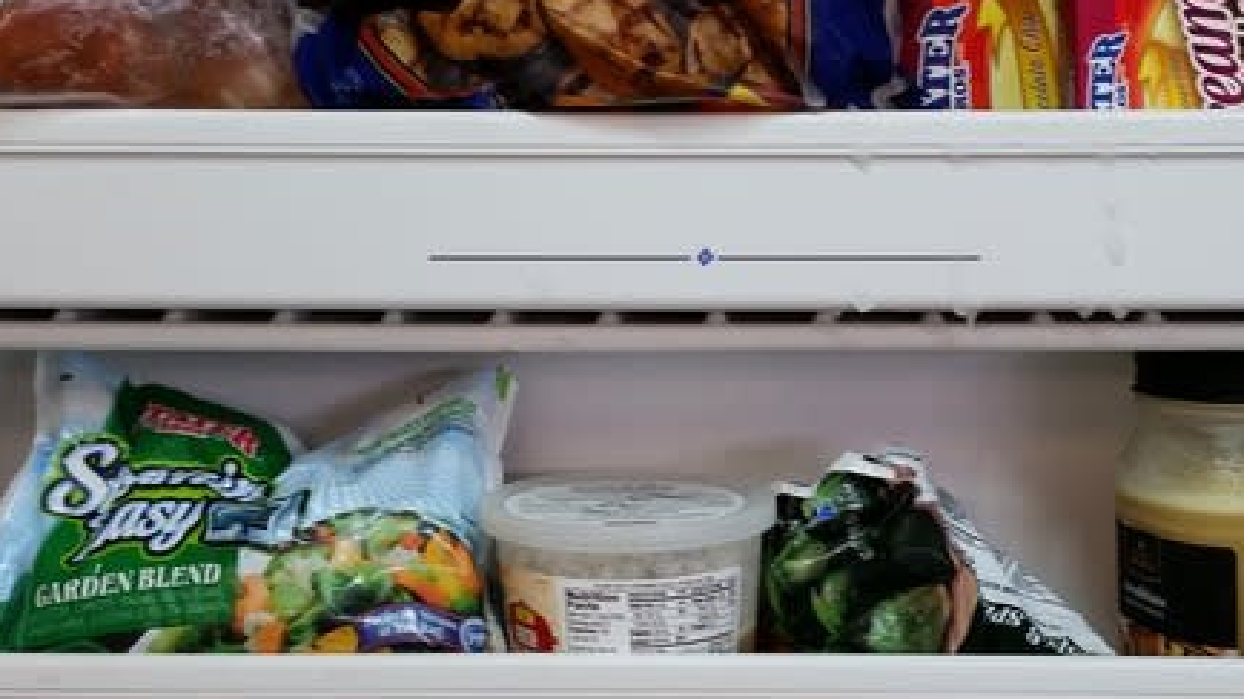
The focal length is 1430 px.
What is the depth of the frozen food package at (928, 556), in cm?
78.2
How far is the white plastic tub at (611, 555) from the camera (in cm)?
76.0
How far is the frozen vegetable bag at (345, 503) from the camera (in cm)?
78.0
